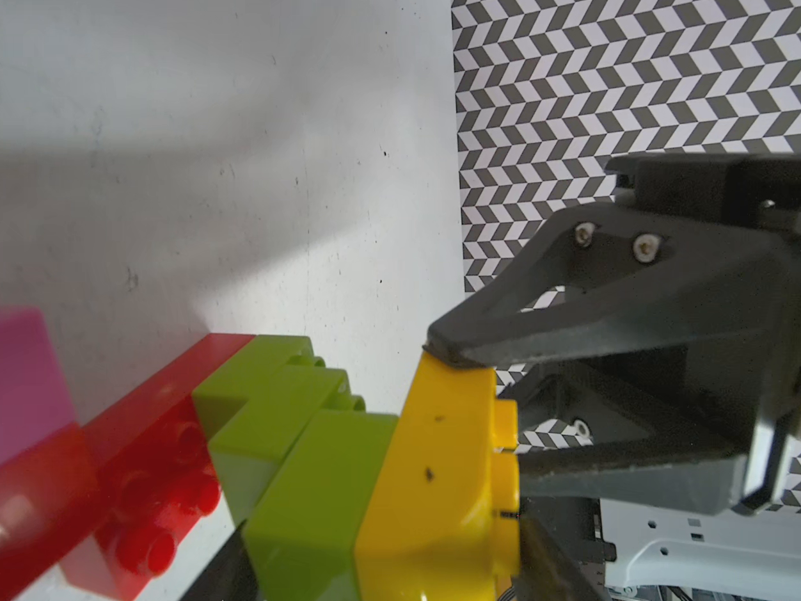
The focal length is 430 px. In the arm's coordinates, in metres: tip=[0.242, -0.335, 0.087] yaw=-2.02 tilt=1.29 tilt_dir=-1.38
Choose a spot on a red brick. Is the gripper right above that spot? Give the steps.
Red brick: at (155, 470)
Going straight down, the gripper lands at: (203, 504)
Offset right in the image ≈ -0.013 m
Offset up in the image ≈ 0.010 m
Image right, in the arm's axes = (cos(yaw), sin(yaw)) = (cos(-2.02), sin(-2.02)) = (-0.434, -0.901)
Image up, in the arm's axes = (-sin(yaw), cos(yaw)) = (0.901, -0.434)
Move = offset right × image right + offset up × image up = -0.013 × (-0.434, -0.901) + 0.010 × (0.901, -0.434) = (0.015, 0.007) m
Target = tip + move = (0.242, -0.335) + (0.015, 0.007) = (0.257, -0.328) m
Distance to move = √(0.015² + 0.007²) = 0.017 m
Lined up (within 0.02 m)? 0.017 < 0.02, so yes
